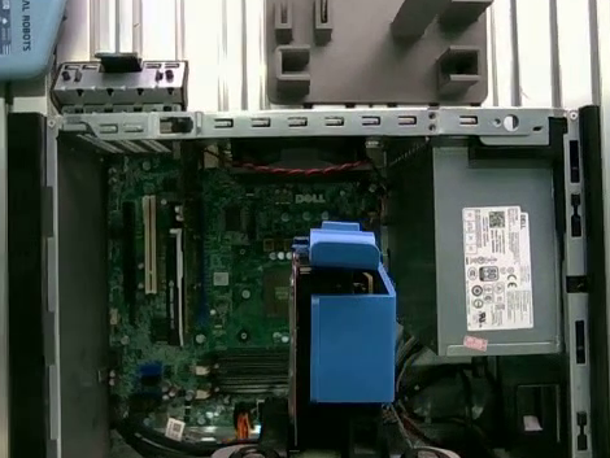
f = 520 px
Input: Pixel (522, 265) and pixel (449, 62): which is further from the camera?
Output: I think pixel (449, 62).
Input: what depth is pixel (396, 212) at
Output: It's roughly 43.1 cm from the lens.
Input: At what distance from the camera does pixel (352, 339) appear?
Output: About 11.6 cm from the camera.
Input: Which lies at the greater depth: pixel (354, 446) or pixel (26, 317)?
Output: Probably pixel (26, 317).
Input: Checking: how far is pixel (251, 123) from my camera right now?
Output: 30.4 cm.
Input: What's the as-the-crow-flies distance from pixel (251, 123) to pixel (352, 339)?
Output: Roughly 21.2 cm in a straight line.
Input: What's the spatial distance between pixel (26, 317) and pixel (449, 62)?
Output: Straight line: 38.9 cm.
